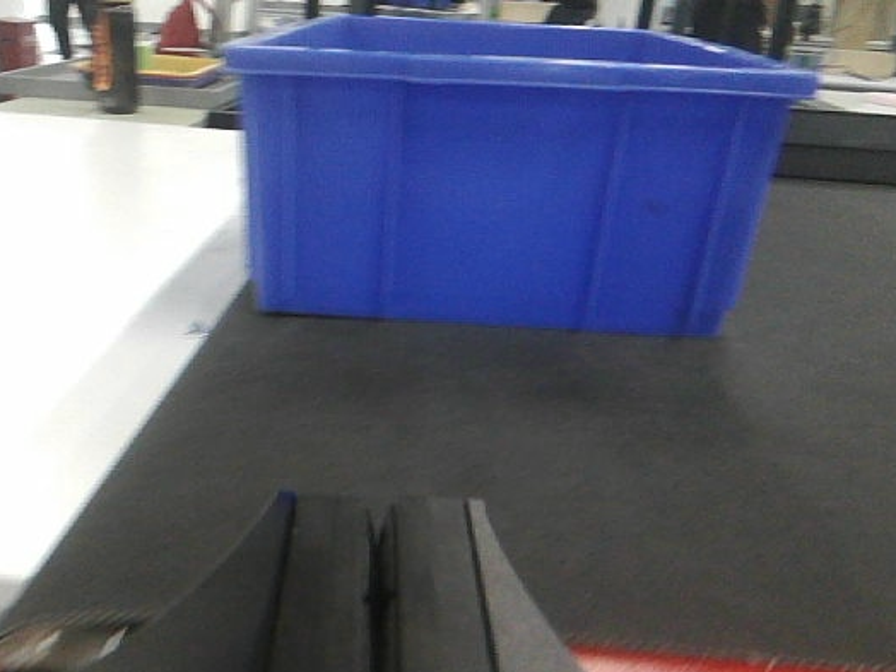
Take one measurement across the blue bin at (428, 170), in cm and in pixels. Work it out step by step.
Real size ~ 31.6 cm
Edge pixels: (247, 161), (765, 188)
Size in the image = sqrt((765 - 247)**2 + (188 - 161)**2) = 519 px
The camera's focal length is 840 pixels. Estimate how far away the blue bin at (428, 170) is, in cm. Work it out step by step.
Depth = focal length * real size / size in the image = 840 * 31.6 / 519 = 51.1 cm
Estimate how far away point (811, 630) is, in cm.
31.2
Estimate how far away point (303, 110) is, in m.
0.511
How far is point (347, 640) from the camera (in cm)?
8.8
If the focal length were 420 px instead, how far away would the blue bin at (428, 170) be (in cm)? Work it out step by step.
Depth = focal length * real size / size in the image = 420 * 31.6 / 519 = 25.6 cm
